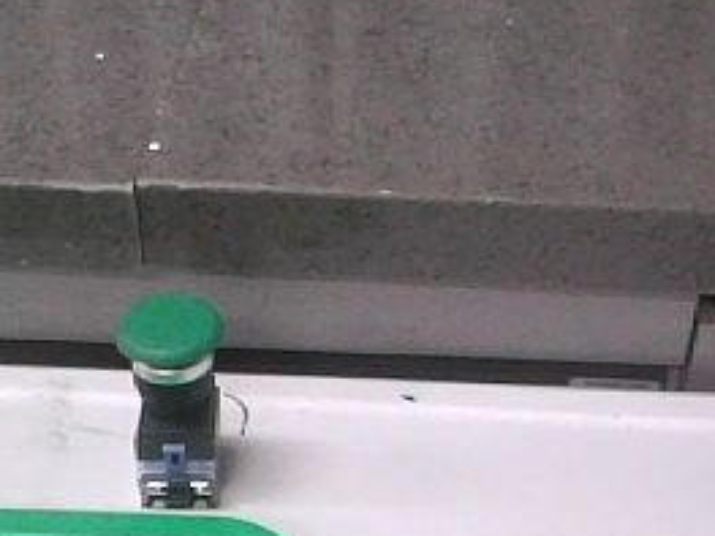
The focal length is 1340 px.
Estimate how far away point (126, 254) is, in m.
0.532
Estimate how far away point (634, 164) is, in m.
0.538
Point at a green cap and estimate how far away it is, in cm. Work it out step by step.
Position in the image: (172, 330)
Edges: (118, 331), (221, 331)
Span in the image = 221 - 118 = 103 px
Real span ≈ 3.7 cm
Distance = focal length × real span / span in the image = 1340 × 3.7 / 103 = 48.1 cm
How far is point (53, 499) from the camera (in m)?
0.512
